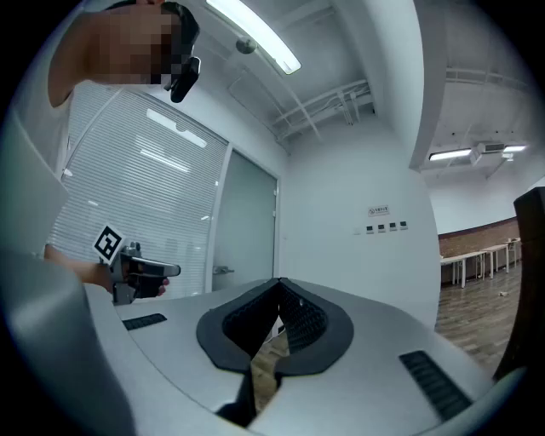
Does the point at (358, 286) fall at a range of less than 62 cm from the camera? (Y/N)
N
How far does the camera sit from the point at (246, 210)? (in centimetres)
Roughly 150 cm from the viewpoint.
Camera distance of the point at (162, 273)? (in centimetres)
The point at (162, 273) sits about 19 cm away.
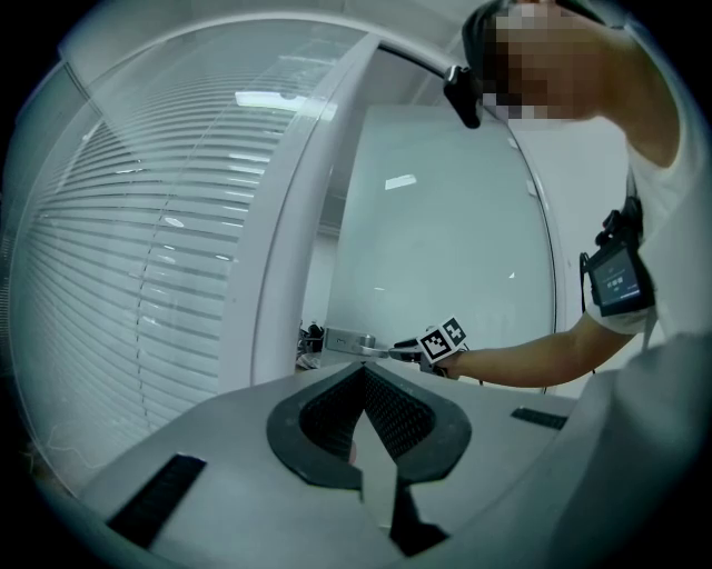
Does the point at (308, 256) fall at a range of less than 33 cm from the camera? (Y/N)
Y
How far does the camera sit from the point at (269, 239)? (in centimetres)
Roughly 17 cm from the viewpoint.
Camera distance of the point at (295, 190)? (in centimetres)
The point at (295, 190) sits about 18 cm away.
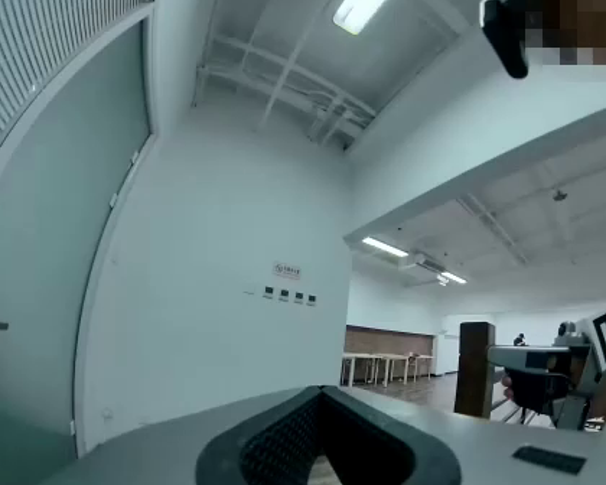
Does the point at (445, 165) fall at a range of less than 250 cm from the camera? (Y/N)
Y
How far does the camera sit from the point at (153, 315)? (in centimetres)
Roughly 132 cm from the viewpoint.
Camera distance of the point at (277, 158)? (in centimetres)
The point at (277, 158) sits about 230 cm away.
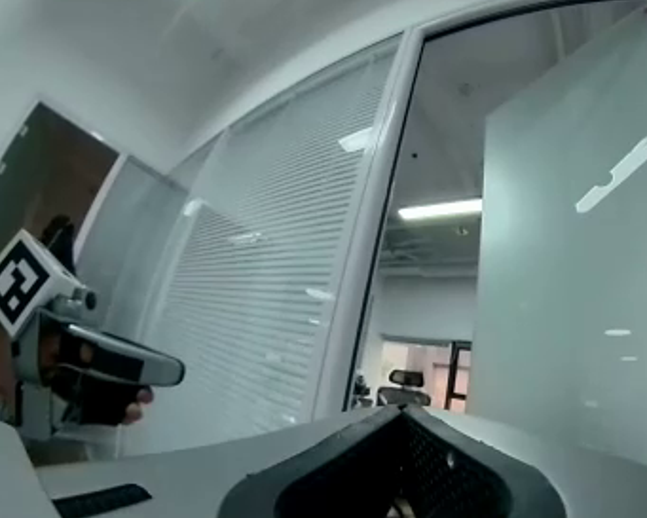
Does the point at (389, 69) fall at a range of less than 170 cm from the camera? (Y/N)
Y
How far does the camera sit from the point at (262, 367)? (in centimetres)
Roughly 69 cm from the viewpoint.
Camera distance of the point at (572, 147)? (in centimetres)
The point at (572, 147) sits about 44 cm away.
